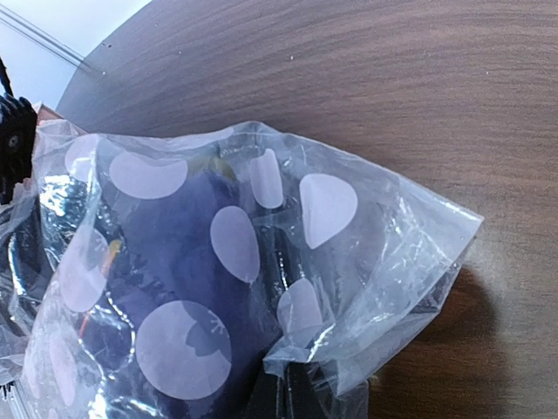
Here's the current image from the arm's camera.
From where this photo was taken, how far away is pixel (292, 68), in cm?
16.2 centimetres
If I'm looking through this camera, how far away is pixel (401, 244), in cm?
10.2 centimetres
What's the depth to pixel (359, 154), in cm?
12.3 centimetres
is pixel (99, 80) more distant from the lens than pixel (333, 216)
yep
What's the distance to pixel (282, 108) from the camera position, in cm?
15.5 centimetres
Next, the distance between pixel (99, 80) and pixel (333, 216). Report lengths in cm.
47.9 centimetres
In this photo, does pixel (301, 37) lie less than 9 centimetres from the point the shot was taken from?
nope
